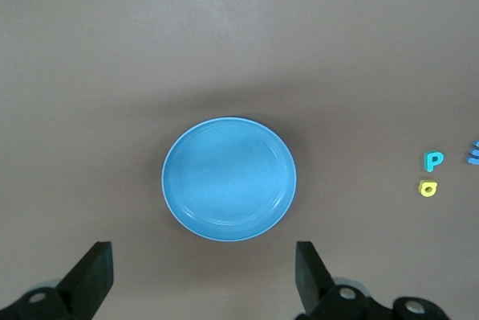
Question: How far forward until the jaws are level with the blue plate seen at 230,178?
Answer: The approach-axis offset between the TCP and the blue plate seen at 230,178 is 30.8 centimeters.

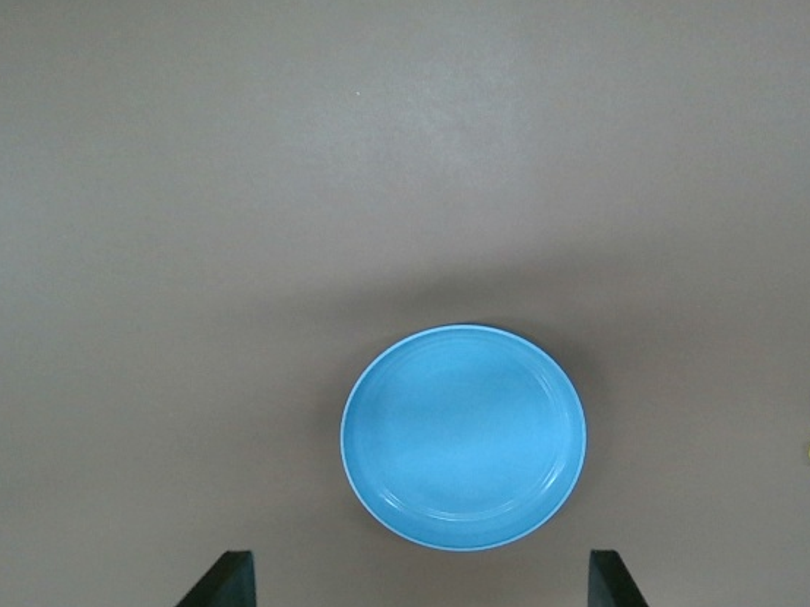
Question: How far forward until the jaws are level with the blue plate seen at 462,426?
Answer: The approach-axis offset between the TCP and the blue plate seen at 462,426 is 30.6 centimeters.

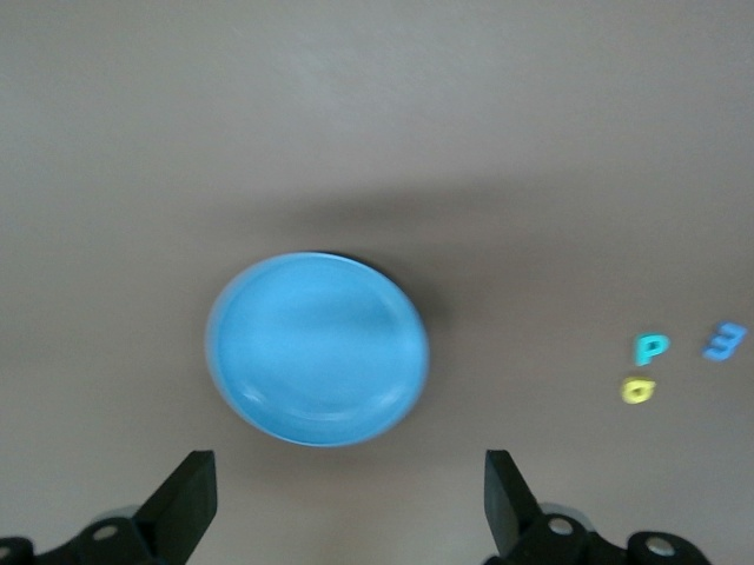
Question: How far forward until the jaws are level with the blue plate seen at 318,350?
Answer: The approach-axis offset between the TCP and the blue plate seen at 318,350 is 27.2 centimeters.

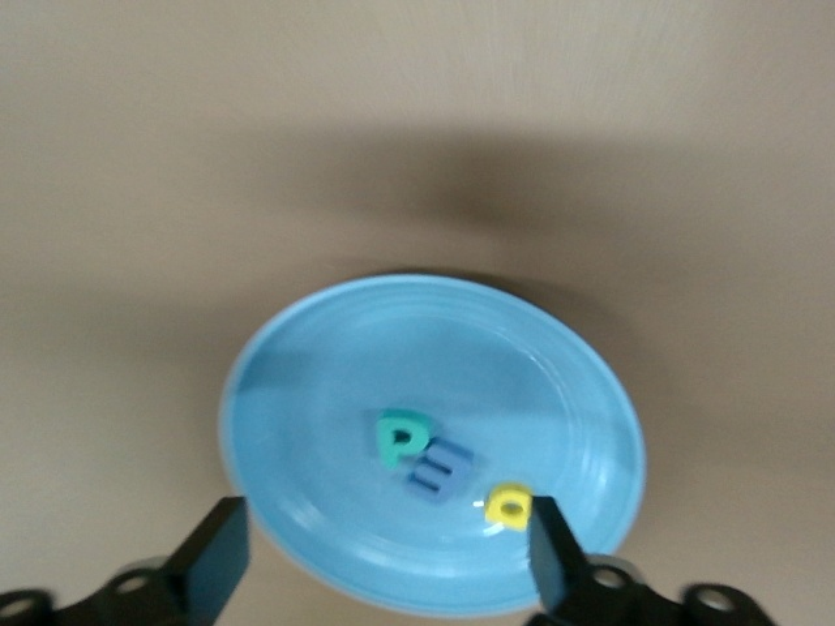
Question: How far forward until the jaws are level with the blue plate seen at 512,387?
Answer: The approach-axis offset between the TCP and the blue plate seen at 512,387 is 7.4 centimeters.

